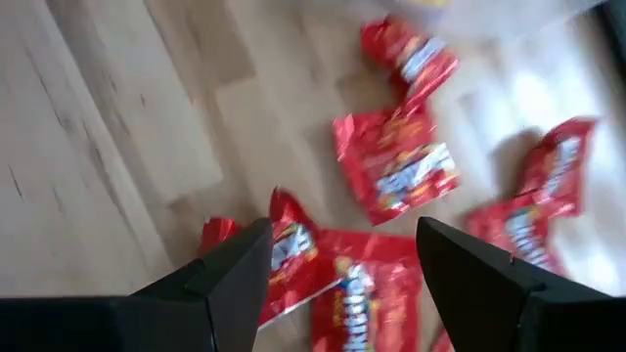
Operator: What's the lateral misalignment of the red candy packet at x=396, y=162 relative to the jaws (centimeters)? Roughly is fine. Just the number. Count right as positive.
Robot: 4
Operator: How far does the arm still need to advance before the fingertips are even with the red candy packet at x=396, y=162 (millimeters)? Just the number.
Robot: 94
